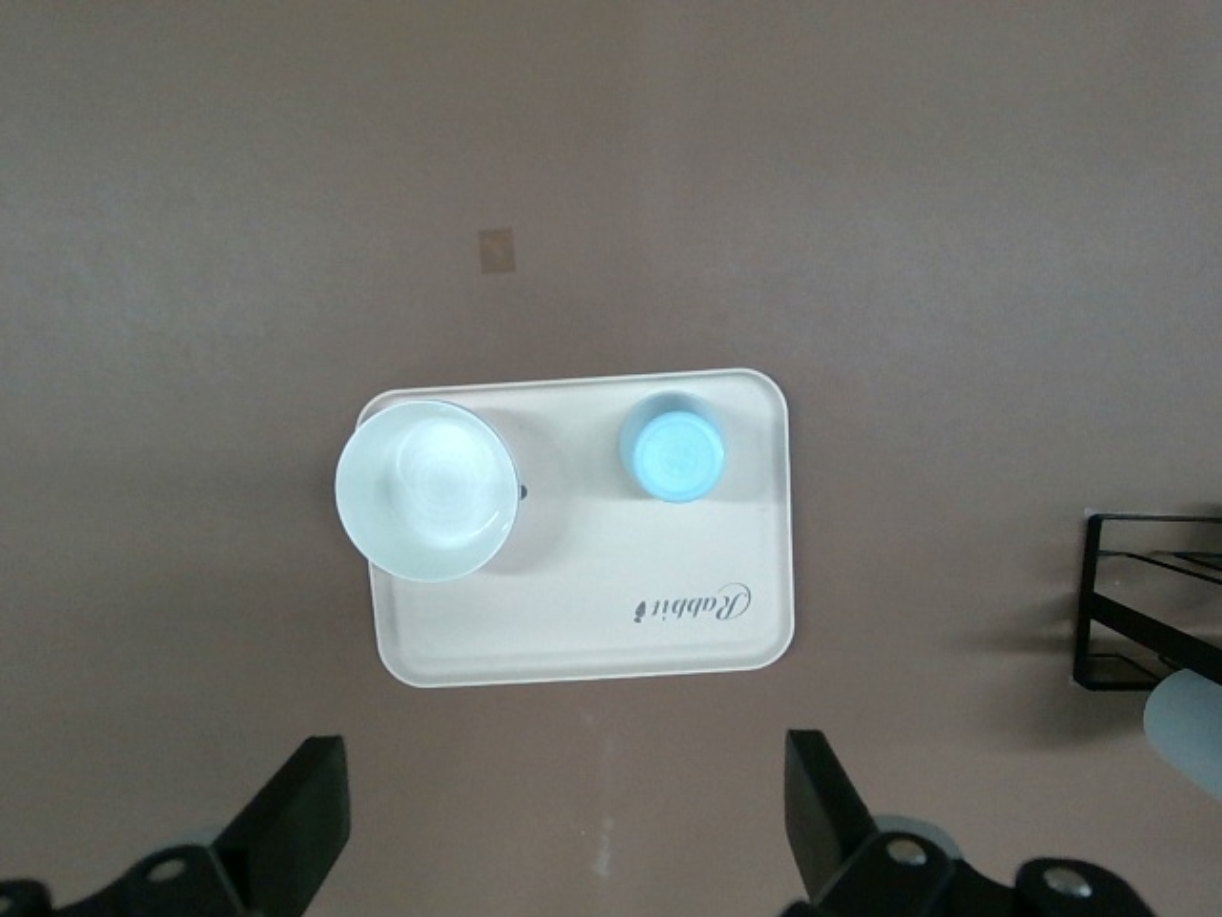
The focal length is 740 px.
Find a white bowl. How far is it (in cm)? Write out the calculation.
Location: (428, 488)
Endpoints: (335, 491), (520, 491)
Apparent size = 520 - 335 = 185 px
Physical size ~ 11.9 cm
Depth = focal length * physical size / apparent size = 740 * 11.9 / 185 = 47.6 cm
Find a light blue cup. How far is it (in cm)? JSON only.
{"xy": [673, 451], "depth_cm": 42.3}
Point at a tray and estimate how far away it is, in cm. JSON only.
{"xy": [573, 612], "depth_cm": 54.8}
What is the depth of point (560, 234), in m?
0.515
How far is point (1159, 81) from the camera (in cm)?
49.8
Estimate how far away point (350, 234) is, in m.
0.516
